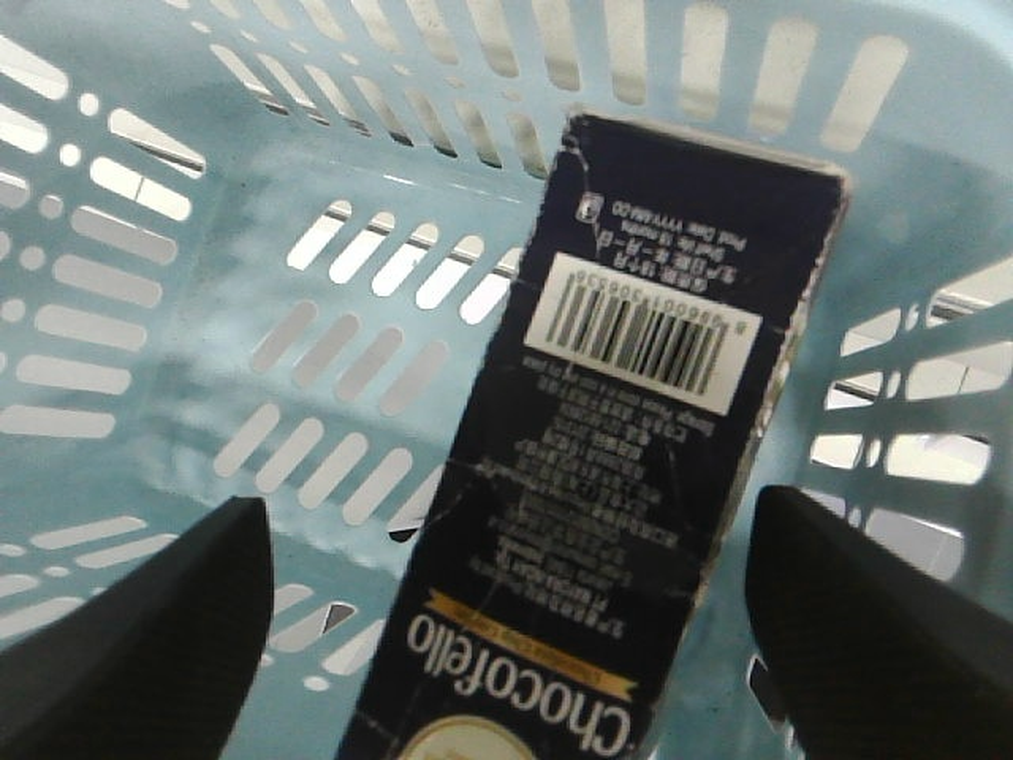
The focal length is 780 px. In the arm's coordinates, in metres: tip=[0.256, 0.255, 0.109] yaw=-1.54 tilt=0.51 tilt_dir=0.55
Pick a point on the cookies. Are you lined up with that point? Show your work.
Cookies: at (633, 459)
Spot straight below the gripper: (507, 554)
Offset right in the picture ≈ 0.019 m
Offset up in the picture ≈ 0.015 m
Picture right, in the arm's axes = (cos(yaw), sin(yaw)) = (cos(-1.54), sin(-1.54)) = (0.031, -1.000)
Picture up, in the arm's axes = (-sin(yaw), cos(yaw)) = (1.000, 0.031)
Move = offset right · picture right + offset up · picture up = 0.019 · (0.031, -1.000) + 0.015 · (1.000, 0.031) = (0.016, -0.019) m
Target = tip + move = (0.256, 0.255) + (0.016, -0.019) = (0.272, 0.236) m
Distance to move = √(0.016² + (-0.019)²) = 0.025 m
Lined up (within 0.02 m)? 0.025 ≥ 0.02, so no
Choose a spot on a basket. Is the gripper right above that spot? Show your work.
Basket: at (192, 317)
Spot straight below the gripper: (507, 554)
Offset right in the picture ≈ -0.168 m
Offset up in the picture ≈ 0.057 m
Picture right, in the arm's axes = (cos(yaw), sin(yaw)) = (cos(-1.54), sin(-1.54)) = (0.031, -1.000)
Picture up, in the arm's axes = (-sin(yaw), cos(yaw)) = (1.000, 0.031)
Move = offset right · picture right + offset up · picture up = -0.168 · (0.031, -1.000) + 0.057 · (1.000, 0.031) = (0.052, 0.170) m
Target = tip + move = (0.256, 0.255) + (0.052, 0.170) = (0.308, 0.425) m
Distance to move = √(0.052² + 0.170²) = 0.178 m
Lined up (within 0.02 m)? 0.178 ≥ 0.02, so no
